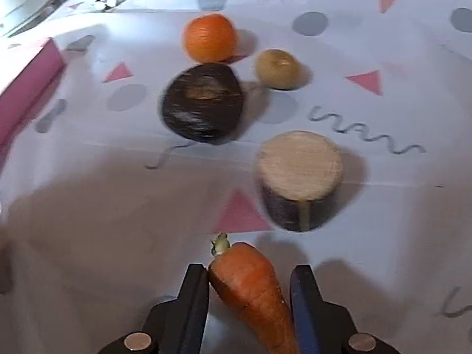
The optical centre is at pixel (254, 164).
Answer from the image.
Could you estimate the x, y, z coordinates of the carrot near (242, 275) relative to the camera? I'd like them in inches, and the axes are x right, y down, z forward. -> (-0.1, 1.2, 4.4)
